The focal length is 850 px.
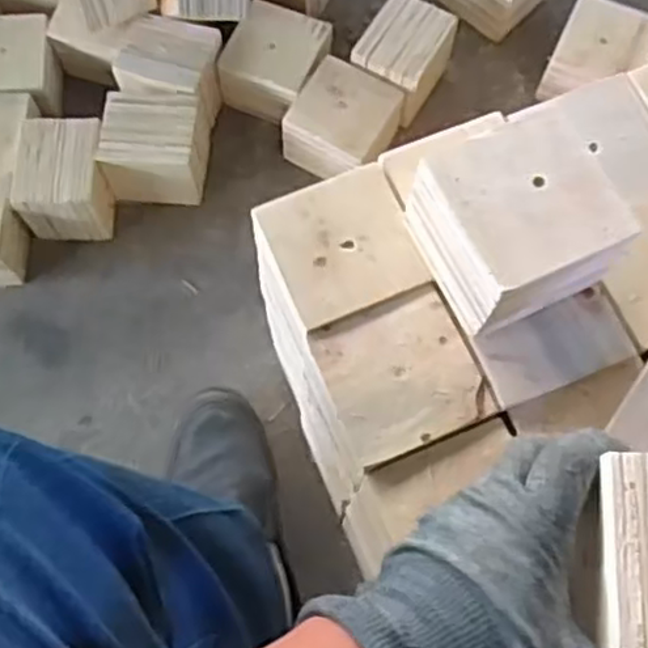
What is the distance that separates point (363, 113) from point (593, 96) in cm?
30.2

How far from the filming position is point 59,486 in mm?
372

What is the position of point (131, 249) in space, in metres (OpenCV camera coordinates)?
(-0.205, -0.080, 0.899)

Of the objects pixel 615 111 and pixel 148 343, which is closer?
pixel 615 111

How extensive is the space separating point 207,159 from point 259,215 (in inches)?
15.55

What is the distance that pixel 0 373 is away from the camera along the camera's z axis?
33.47 inches

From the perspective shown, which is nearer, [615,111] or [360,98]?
[615,111]

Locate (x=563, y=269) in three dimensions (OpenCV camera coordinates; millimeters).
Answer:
(128, -30, 460)

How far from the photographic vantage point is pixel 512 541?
0.387 m

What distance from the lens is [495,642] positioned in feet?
1.228

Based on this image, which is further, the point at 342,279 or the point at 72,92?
the point at 72,92

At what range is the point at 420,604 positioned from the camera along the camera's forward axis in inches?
14.90

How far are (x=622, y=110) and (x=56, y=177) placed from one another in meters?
0.529

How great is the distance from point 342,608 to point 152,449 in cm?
47.6

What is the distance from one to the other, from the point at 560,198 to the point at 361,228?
134 mm

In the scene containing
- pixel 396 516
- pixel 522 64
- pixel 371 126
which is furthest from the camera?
pixel 522 64

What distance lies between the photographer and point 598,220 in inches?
18.42

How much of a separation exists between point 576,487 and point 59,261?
65.5 centimetres

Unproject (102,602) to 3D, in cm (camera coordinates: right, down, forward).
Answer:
(-9.2, 11.6, 35.5)

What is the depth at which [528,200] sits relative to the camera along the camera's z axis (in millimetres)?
473

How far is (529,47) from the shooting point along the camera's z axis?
3.191 ft

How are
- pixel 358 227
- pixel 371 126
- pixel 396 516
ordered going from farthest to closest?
pixel 371 126, pixel 358 227, pixel 396 516

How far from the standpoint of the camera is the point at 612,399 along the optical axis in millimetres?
517
